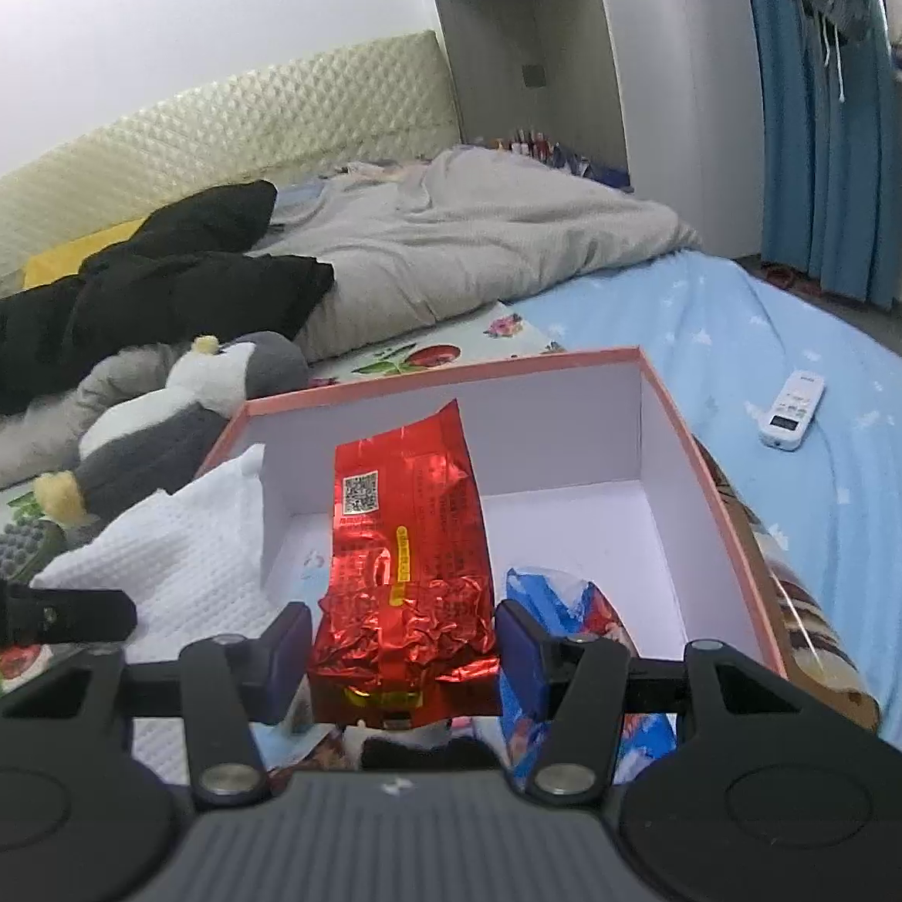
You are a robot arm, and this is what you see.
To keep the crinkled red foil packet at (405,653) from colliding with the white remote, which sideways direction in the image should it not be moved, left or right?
right
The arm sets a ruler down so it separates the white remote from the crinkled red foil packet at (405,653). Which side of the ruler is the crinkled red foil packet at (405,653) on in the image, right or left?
left
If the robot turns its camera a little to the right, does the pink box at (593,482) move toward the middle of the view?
yes
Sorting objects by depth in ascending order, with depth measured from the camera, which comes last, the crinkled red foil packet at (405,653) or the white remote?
the white remote
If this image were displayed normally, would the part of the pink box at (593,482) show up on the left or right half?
right
